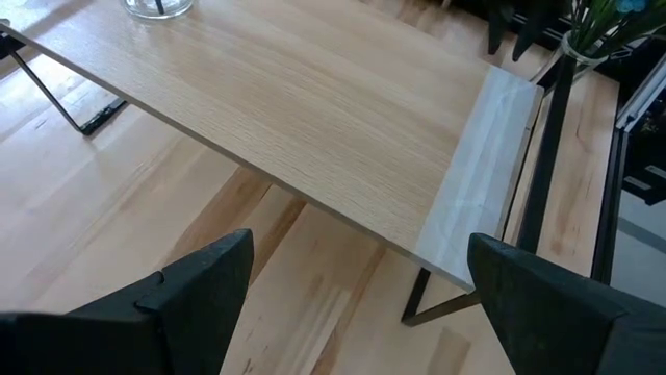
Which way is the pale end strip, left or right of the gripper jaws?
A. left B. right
B.
